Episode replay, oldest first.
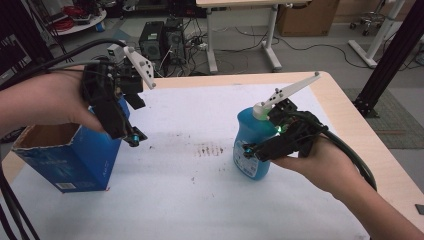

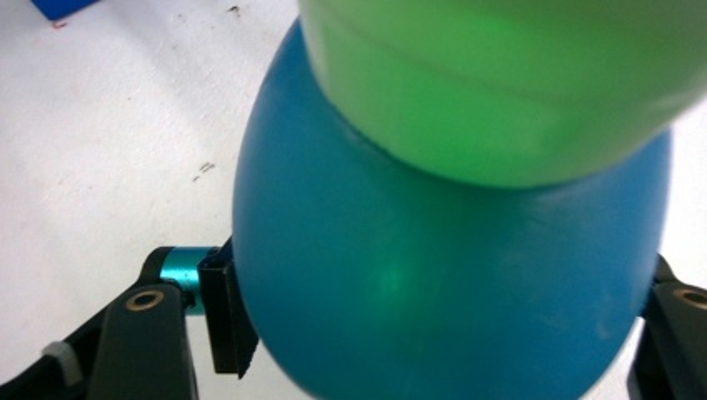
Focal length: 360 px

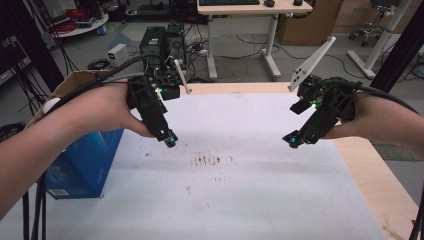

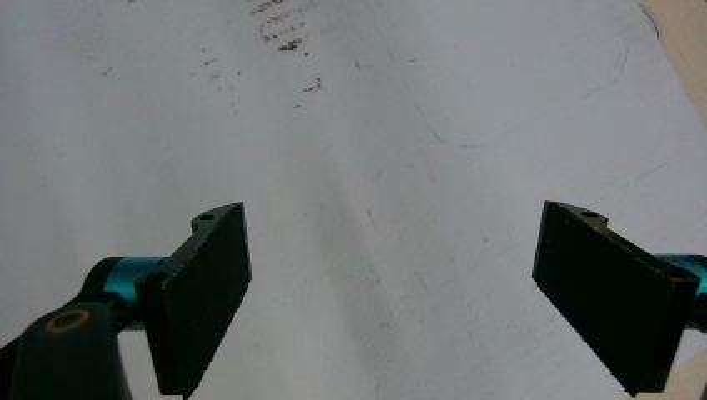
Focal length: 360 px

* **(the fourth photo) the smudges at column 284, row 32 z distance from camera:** 10 inches
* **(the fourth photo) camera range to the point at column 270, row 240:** 9 inches
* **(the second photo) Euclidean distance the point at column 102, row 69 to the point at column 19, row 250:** 5 inches
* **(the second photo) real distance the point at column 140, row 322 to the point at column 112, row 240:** 7 inches
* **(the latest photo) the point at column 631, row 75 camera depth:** 11 inches
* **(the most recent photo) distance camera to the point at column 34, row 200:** 9 inches
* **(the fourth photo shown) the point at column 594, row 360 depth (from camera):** 10 inches
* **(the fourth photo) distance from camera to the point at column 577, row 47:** 11 inches
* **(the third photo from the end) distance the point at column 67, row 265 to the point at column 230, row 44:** 7 inches
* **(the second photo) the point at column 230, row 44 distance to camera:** 11 inches
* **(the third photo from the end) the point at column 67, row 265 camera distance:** 8 inches
